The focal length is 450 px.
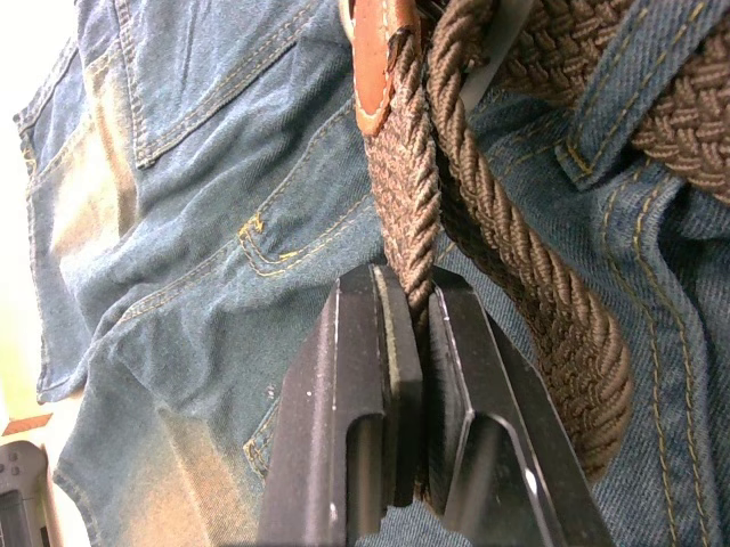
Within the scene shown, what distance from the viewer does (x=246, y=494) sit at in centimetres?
22.9

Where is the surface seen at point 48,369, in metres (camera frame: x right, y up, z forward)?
(-0.272, -0.086, 0.387)

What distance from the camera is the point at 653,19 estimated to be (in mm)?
82

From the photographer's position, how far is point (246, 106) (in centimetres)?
21.8

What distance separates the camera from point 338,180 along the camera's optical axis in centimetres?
18.0

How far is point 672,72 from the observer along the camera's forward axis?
0.08 meters

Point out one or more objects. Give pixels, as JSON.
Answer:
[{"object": "brown woven braided belt", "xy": [400, 194]}]

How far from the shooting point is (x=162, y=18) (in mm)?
279

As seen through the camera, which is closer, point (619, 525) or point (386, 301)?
point (386, 301)

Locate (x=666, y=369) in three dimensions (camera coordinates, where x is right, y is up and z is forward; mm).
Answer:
(74, -24, 108)

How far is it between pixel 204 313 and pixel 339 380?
19.0 cm

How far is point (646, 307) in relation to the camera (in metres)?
0.11

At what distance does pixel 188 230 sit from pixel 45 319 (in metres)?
0.25

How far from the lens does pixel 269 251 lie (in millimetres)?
206

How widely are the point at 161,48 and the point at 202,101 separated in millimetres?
67

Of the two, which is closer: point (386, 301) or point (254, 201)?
point (386, 301)

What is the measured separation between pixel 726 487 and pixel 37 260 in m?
0.49

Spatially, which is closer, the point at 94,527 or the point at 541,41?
the point at 541,41
